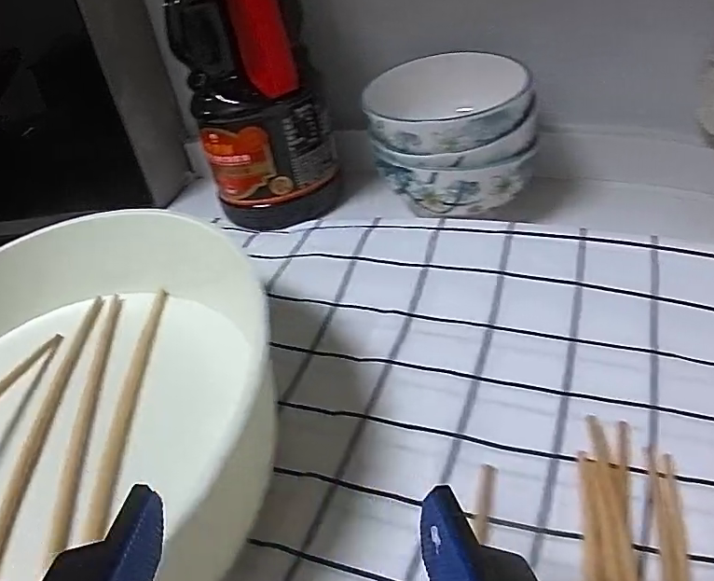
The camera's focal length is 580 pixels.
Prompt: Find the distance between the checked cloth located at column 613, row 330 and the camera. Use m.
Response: 0.296 metres.

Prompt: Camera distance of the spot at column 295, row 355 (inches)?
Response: 12.5 inches.

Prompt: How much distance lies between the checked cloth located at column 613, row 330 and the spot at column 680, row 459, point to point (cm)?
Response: 8.7 centimetres.

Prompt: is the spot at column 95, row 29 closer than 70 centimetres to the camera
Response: Yes.

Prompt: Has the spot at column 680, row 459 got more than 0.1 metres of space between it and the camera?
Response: Yes.

